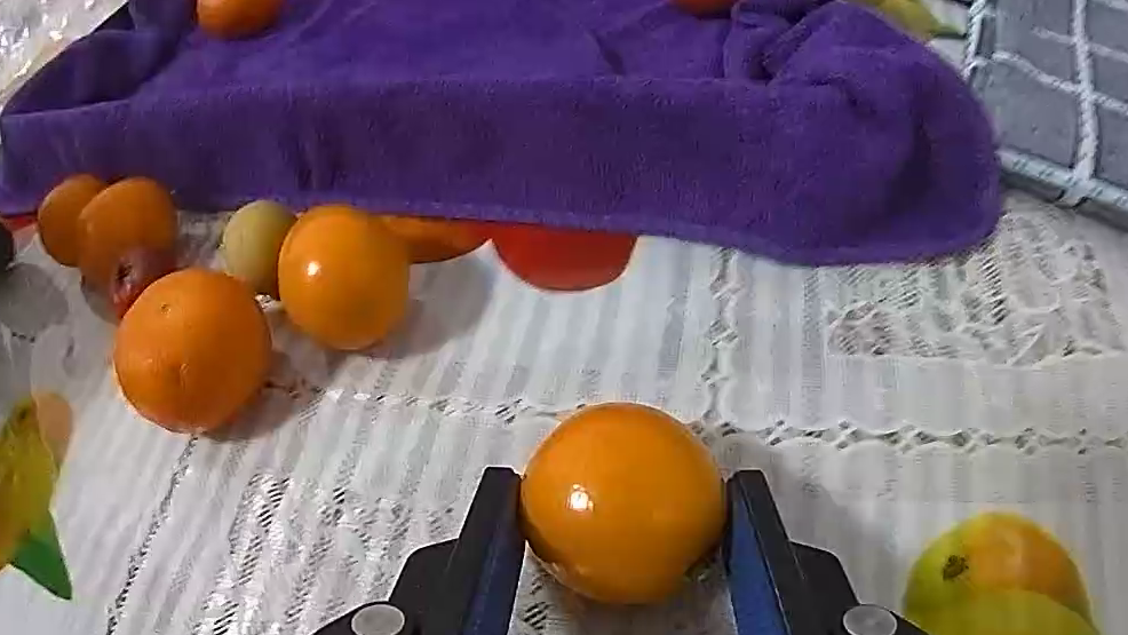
From this photo, how wide is the orange at x=619, y=493, in mm?
Somewhere near 31 mm.
the pale yellow-green fruit at x=256, y=230 or the orange at x=619, y=493 nearer to camera
The orange is closer to the camera.
The orange at x=619, y=493 and the pale yellow-green fruit at x=256, y=230: distance, in mm?
Somewhere around 122 mm.
